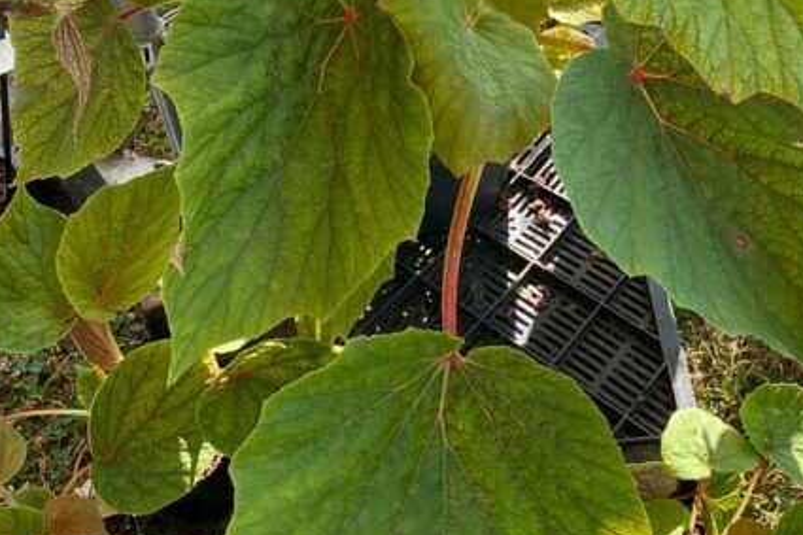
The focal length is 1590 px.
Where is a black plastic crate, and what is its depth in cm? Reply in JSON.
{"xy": [548, 303], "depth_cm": 130.7}
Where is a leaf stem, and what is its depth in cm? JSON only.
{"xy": [458, 248], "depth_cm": 92.9}
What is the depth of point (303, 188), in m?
0.79
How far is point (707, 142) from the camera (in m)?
0.85
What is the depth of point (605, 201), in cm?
78.0
